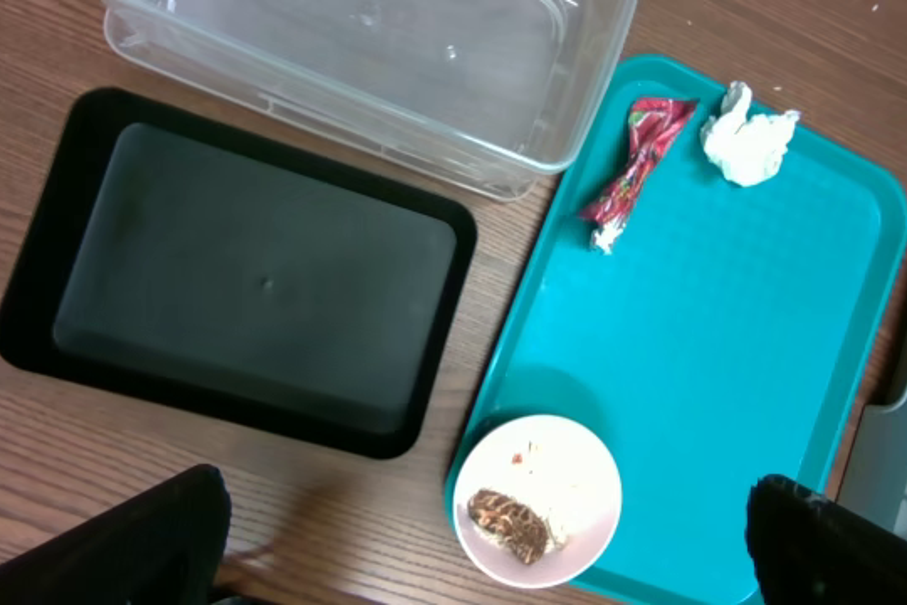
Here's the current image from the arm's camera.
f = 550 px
If you were aiming the camera, would you swing it left or right to put the white tissue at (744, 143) dead centre? Answer: Right.
If you stood opposite the camera facing the lens, which side is the red wrapper on, left or right? Answer: Left.
Relative to the red wrapper, is steering to the right a move away from or toward it? Answer: Toward.
